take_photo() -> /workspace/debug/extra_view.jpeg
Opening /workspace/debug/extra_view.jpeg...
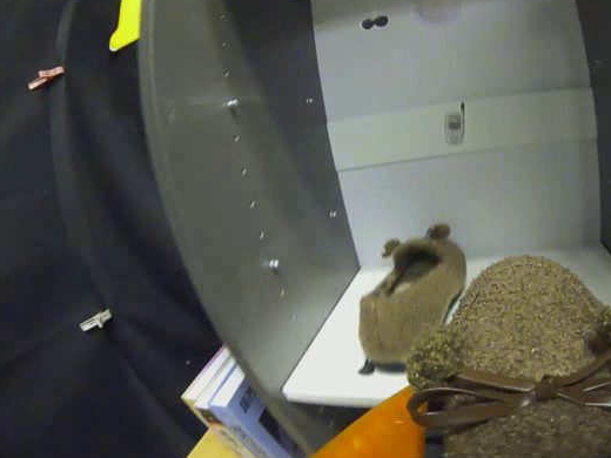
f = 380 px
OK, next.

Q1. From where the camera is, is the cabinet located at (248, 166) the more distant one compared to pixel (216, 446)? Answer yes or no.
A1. No.

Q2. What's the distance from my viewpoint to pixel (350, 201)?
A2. Around 0.535 m.

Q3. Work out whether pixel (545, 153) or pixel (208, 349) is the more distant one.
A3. Pixel (208, 349) is farther.

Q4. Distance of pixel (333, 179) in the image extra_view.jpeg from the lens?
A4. The camera is 0.515 m from pixel (333, 179) in the image extra_view.jpeg.

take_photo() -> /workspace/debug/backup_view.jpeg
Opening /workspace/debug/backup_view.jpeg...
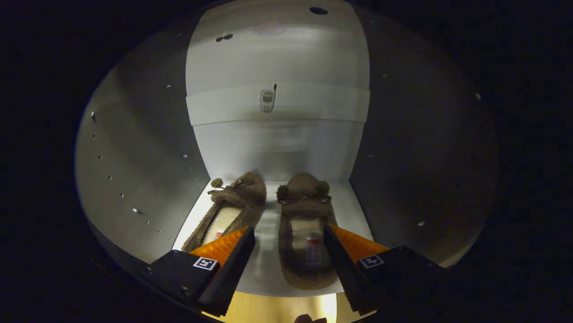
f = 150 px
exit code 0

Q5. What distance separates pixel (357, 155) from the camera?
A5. Looks like 0.286 m.

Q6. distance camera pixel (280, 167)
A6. About 0.312 m.

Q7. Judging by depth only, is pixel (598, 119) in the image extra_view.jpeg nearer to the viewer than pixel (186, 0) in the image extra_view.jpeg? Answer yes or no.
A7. No.

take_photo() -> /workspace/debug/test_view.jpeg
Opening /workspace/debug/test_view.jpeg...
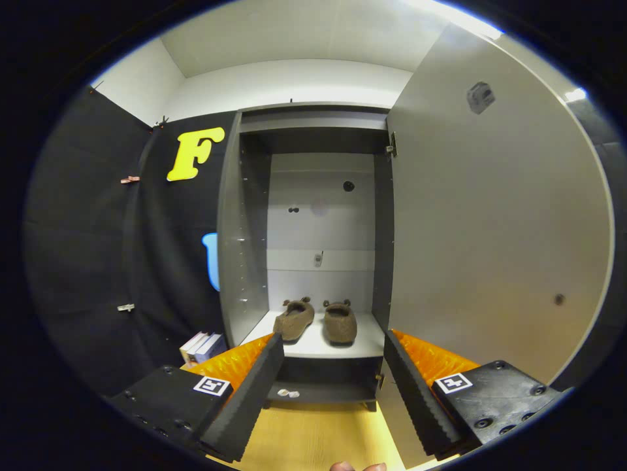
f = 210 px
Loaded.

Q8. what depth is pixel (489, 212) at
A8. Its depth is about 0.142 m.

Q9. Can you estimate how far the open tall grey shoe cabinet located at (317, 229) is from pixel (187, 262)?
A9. 0.596 m

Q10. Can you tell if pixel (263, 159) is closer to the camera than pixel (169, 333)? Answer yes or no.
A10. Yes.

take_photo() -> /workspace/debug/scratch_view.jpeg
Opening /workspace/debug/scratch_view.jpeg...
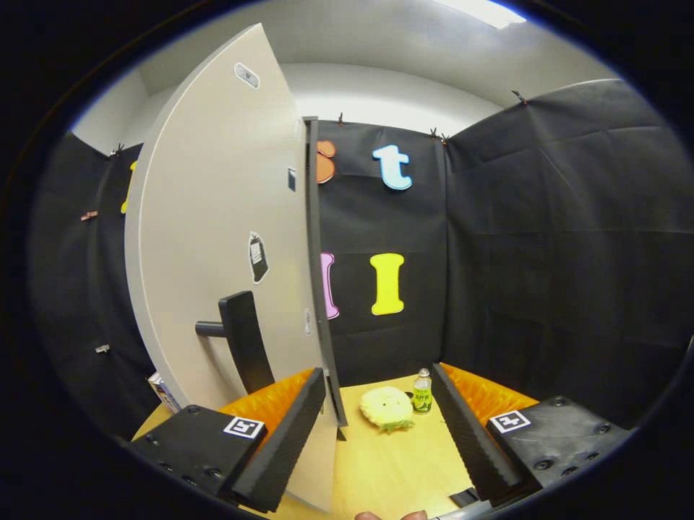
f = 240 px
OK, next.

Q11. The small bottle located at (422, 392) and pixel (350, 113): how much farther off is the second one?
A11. Close to 0.425 m.

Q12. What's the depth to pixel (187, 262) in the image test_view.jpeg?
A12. Pixel (187, 262) in the image test_view.jpeg sits about 0.807 m away.

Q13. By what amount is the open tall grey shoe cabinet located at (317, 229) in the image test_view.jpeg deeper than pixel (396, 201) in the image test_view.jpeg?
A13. Close to 0.297 m.

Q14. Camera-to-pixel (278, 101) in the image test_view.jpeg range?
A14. Somewhere near 0.946 m.

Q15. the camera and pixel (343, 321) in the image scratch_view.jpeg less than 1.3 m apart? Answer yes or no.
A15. Yes.

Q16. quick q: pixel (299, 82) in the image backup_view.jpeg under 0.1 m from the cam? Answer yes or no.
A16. No.

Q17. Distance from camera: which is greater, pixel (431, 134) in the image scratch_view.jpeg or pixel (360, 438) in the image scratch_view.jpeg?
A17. I'd go with pixel (431, 134) in the image scratch_view.jpeg.

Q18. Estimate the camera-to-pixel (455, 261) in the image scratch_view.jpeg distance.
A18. Maybe 0.986 m.

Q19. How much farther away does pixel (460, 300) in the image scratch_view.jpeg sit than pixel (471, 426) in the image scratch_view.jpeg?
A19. Pixel (460, 300) in the image scratch_view.jpeg is 0.894 m farther back.

